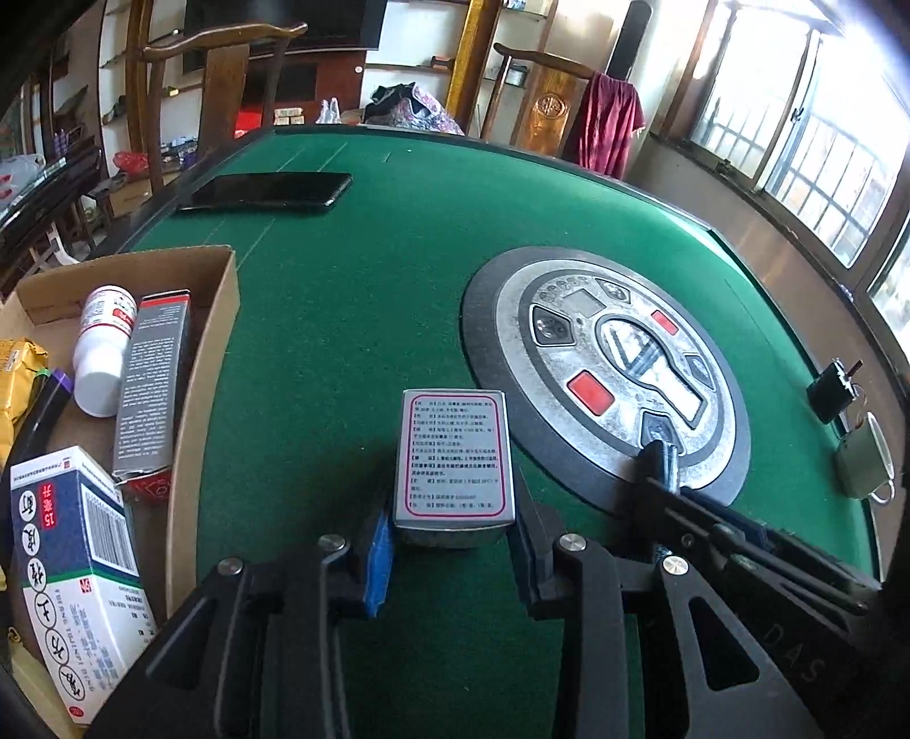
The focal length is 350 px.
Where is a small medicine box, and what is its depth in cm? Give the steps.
Location: (455, 458)
Opposite edges: (396, 461), (511, 461)
Apparent size = 511 - 396 = 115 px
True size ≈ 3.4 cm
Depth = focal length · true size / apparent size = 350 · 3.4 / 115 = 10.3 cm
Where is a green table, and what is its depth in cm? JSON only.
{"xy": [353, 319], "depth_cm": 17.3}
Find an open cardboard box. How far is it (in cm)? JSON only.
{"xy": [199, 364], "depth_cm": 10.2}
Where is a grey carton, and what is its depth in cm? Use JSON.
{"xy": [151, 387], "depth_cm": 9.3}
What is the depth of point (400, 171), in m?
0.311
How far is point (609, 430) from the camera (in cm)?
15.9
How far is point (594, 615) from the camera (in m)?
0.052
